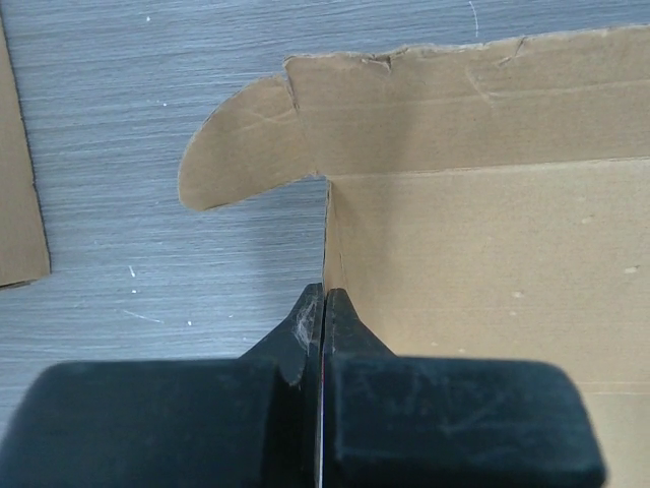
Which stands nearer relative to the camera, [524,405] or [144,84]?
[524,405]

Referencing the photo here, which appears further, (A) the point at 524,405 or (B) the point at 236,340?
(B) the point at 236,340

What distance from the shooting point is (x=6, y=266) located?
304 millimetres

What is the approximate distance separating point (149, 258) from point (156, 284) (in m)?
0.023

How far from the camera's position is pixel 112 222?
0.340 meters

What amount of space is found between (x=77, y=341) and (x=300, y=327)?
0.331 meters

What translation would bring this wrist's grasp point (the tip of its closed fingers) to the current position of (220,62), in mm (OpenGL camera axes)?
(-85, 170, -180)

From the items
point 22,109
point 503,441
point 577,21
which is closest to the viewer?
point 503,441

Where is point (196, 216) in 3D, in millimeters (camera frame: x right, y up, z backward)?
(-110, 25, -337)

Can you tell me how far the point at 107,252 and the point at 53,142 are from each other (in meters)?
0.105

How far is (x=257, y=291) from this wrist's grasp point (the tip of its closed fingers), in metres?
0.198

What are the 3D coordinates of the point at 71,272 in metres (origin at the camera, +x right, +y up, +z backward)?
(-0.222, -0.024, -0.344)

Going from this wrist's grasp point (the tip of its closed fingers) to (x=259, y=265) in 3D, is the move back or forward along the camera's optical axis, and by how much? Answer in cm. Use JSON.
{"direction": "forward", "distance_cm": 18.8}

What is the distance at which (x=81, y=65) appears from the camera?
33.4cm

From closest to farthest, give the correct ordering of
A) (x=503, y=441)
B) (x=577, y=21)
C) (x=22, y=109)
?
(x=503, y=441), (x=577, y=21), (x=22, y=109)

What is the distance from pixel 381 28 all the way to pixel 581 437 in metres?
0.351

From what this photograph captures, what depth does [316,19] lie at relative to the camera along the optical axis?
0.325 metres

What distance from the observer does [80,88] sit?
336 millimetres

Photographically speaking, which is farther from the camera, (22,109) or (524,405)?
(22,109)

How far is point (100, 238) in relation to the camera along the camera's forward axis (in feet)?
1.120

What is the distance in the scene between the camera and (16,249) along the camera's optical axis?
31.5 centimetres

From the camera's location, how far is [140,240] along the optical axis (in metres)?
0.340

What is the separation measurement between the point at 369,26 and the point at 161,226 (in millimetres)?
240

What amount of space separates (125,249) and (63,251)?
0.056 meters

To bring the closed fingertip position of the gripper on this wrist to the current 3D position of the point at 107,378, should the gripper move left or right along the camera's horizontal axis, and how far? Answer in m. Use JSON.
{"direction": "left", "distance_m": 0.017}

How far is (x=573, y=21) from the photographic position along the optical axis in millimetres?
315

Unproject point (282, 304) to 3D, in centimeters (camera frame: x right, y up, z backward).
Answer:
(-3.6, -5.0, -33.8)
